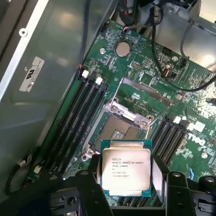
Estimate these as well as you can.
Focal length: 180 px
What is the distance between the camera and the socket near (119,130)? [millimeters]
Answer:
248 mm
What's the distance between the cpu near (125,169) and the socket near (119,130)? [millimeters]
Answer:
113 mm
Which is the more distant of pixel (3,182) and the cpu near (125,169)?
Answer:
pixel (3,182)
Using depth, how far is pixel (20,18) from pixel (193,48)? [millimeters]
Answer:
237 mm
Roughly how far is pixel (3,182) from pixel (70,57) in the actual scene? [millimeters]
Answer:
166 mm
